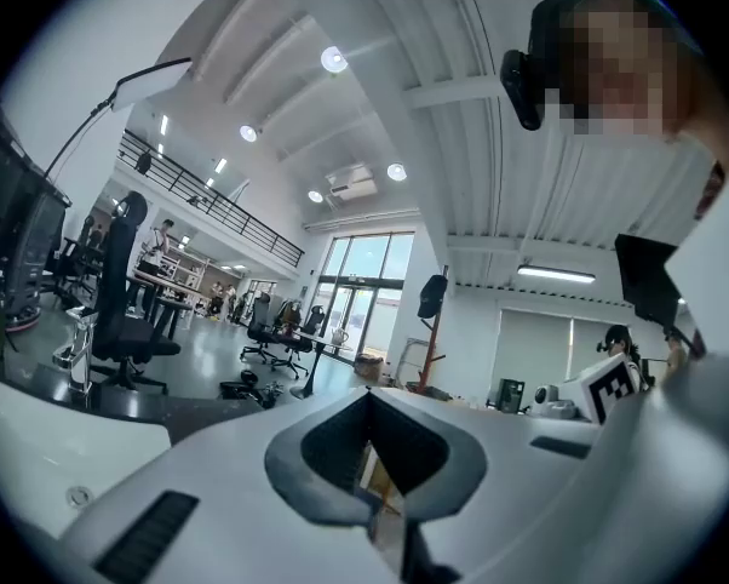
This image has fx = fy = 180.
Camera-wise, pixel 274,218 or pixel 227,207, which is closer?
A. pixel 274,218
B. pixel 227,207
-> B
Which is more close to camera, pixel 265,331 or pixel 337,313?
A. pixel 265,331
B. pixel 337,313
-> A
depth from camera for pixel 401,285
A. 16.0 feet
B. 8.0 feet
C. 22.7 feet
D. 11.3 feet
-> A
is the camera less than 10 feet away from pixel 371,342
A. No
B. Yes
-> A
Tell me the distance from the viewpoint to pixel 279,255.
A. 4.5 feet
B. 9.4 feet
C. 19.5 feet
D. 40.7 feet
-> C
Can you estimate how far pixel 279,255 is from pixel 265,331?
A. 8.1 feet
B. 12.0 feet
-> B
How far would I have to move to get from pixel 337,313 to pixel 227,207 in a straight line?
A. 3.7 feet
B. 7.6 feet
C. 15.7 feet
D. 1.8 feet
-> C
